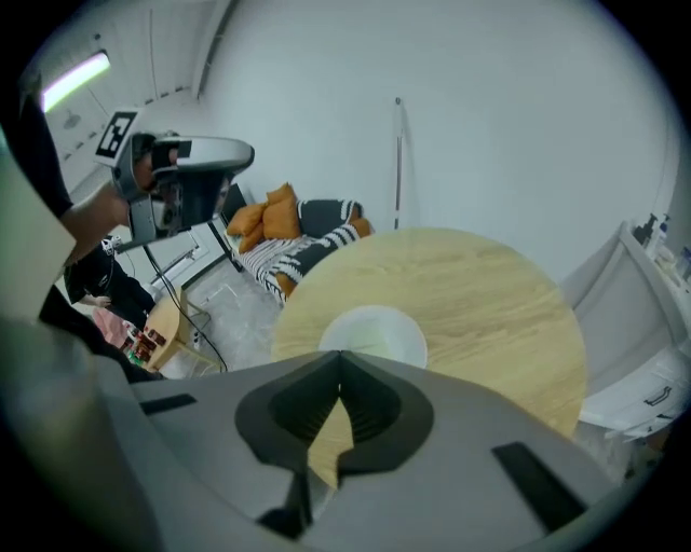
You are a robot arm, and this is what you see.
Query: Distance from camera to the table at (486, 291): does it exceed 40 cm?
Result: No
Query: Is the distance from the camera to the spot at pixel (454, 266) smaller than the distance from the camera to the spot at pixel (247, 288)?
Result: Yes
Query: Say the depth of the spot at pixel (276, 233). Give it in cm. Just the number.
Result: 140
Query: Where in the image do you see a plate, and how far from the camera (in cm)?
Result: (371, 328), 24 cm
